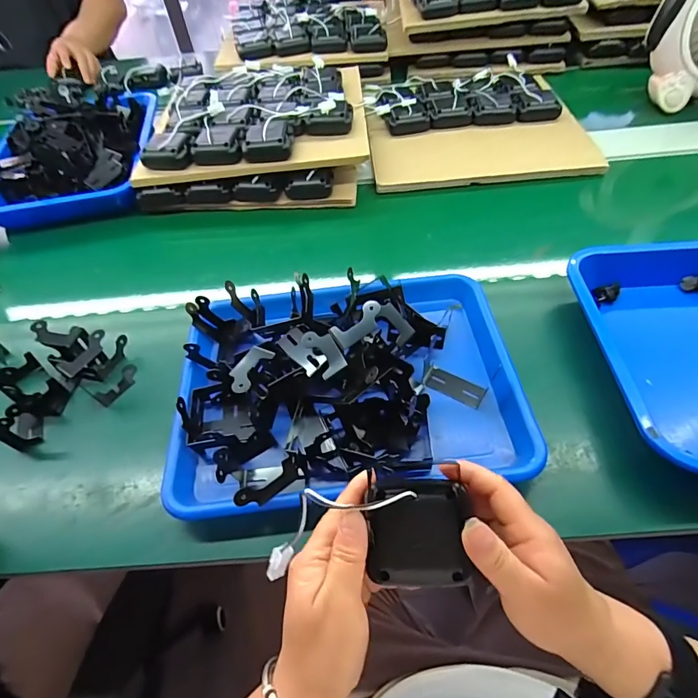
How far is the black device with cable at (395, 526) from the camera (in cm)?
27.9
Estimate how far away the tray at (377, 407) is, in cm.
41.9
